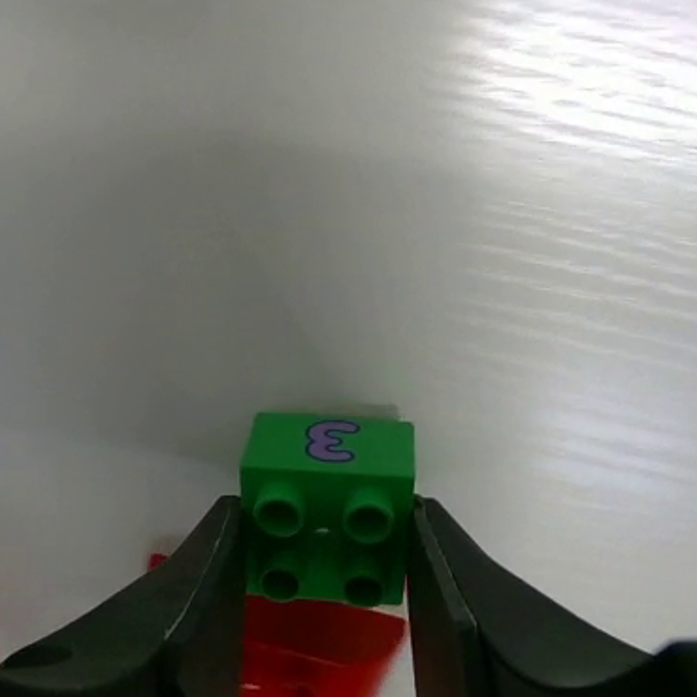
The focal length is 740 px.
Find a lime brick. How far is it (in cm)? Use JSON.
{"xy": [324, 479], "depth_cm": 13.2}
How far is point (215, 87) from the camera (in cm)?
12.4
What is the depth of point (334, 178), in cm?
13.0
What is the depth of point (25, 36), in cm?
12.1
